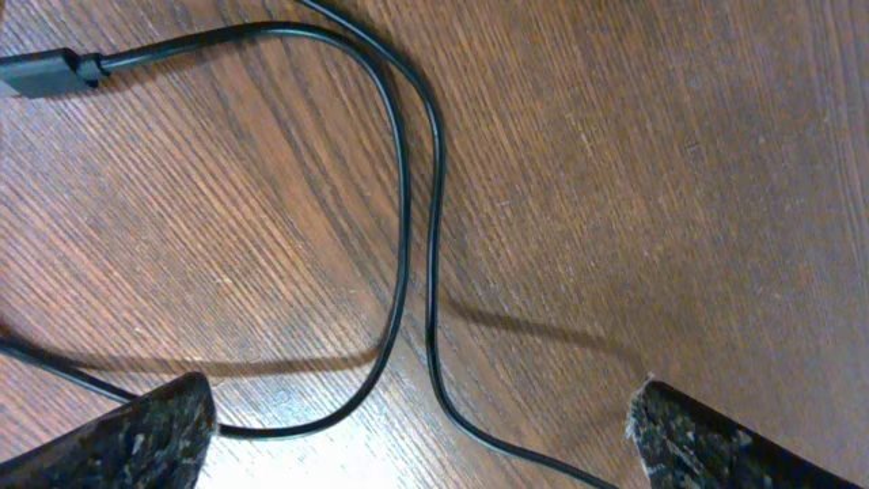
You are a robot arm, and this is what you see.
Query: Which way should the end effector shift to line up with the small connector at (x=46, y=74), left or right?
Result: Left, judging by the image.
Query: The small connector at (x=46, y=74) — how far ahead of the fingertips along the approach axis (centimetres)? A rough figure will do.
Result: 4 centimetres or so.
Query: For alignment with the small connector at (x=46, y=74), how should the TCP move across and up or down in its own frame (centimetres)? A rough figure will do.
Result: Go 9 centimetres left and 6 centimetres up.
